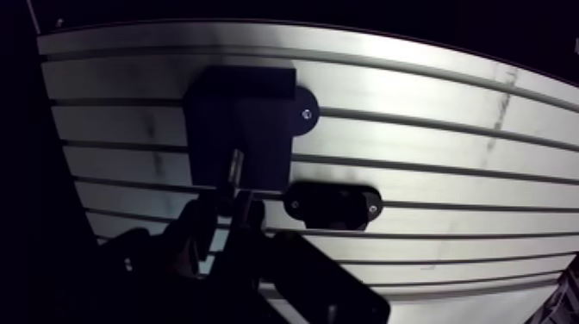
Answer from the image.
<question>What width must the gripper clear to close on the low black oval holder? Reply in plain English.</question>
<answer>The width of the low black oval holder is 1.8 inches.</answer>
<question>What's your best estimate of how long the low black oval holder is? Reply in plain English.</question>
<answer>A ruler laid along the low black oval holder would read about 4.1 inches.</answer>
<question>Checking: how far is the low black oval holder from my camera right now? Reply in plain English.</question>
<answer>Looking through the camera, the low black oval holder is about 13.0 inches away.</answer>
